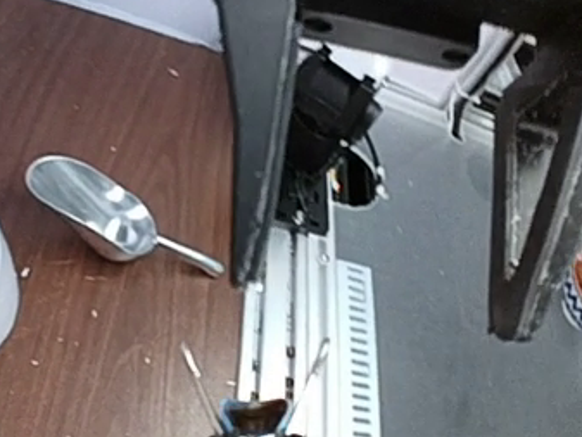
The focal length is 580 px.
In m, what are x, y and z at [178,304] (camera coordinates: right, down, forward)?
(-0.091, 0.072, 0.469)

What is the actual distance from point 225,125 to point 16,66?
0.768 feet

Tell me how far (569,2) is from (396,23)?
0.047 metres

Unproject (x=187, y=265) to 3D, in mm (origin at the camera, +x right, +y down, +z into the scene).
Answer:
(-89, 41, 495)

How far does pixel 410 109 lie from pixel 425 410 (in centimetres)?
43.3

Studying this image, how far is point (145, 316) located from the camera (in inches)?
17.74

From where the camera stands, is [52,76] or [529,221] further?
[52,76]

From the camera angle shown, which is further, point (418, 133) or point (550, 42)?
point (418, 133)

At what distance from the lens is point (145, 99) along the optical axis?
595 millimetres

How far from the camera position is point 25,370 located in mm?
381

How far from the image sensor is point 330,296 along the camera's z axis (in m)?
0.540

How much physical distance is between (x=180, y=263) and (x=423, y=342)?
246mm

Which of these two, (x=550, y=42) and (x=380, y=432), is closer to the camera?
(x=550, y=42)

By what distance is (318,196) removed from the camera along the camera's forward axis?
1.986ft

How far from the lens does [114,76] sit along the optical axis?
59.5 cm

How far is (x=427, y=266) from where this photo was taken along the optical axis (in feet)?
2.021

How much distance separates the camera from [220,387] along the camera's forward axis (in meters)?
0.441

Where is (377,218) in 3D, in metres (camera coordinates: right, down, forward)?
(0.094, 0.000, 0.629)

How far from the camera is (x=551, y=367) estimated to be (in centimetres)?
60.4

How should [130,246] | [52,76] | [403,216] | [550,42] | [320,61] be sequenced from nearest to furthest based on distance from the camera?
[550,42] < [130,246] < [320,61] < [52,76] < [403,216]

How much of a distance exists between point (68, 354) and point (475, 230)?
49.0 centimetres

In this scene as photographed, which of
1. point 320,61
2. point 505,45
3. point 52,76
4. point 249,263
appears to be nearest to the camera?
point 249,263

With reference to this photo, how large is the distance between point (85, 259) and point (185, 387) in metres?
0.132
